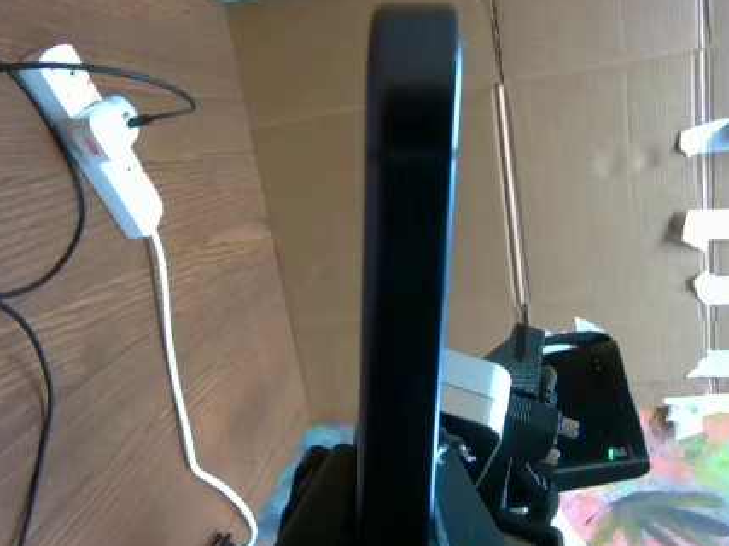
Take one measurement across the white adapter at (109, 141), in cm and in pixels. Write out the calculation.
Real span: about 18.2 cm
Opposite edges: (62, 70), (160, 218)
Span in pixels = sqrt((160 - 62)^2 + (218 - 70)^2) = 178 px
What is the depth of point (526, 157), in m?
0.928
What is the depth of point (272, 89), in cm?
98.2
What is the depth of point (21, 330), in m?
0.469
